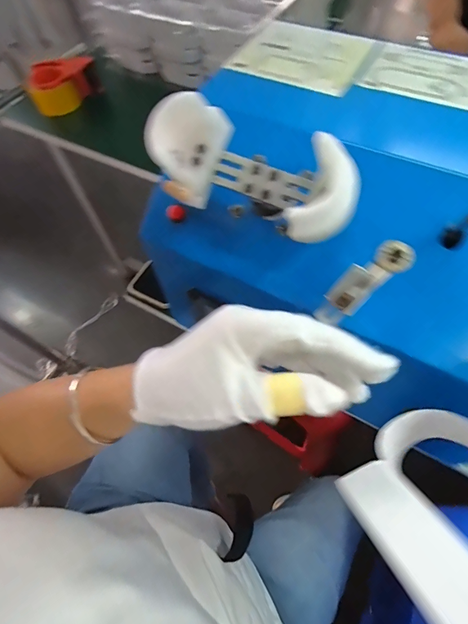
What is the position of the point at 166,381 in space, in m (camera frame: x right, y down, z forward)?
(-0.039, 0.040, 0.197)

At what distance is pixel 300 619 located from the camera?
463 mm

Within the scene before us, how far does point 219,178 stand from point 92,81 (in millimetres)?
804

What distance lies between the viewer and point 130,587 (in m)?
0.22

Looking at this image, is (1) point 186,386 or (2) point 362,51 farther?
(2) point 362,51

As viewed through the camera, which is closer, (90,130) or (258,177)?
(258,177)

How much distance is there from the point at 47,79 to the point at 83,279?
97.8cm

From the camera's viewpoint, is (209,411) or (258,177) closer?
(209,411)

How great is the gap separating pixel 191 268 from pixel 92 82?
78.5 cm

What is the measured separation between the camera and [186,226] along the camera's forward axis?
0.32 metres

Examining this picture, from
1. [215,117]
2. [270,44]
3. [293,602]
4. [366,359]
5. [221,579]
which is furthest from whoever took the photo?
[293,602]

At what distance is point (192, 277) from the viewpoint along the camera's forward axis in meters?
0.34

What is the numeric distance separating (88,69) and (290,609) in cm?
112.4

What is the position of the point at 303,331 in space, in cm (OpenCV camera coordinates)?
(3.7, 1.0, 17.9)

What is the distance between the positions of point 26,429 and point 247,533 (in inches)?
10.69

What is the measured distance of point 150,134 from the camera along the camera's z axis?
0.694ft

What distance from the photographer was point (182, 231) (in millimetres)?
320

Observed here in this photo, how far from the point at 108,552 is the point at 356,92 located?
1.397ft

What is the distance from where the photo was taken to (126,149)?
97.3 centimetres

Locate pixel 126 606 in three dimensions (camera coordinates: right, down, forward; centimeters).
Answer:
(-6.4, 17.5, 20.7)

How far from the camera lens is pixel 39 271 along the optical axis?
1.51 metres

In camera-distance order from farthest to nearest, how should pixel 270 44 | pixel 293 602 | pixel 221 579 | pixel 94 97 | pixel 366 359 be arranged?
pixel 94 97 → pixel 293 602 → pixel 270 44 → pixel 221 579 → pixel 366 359

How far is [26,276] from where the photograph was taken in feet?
4.88
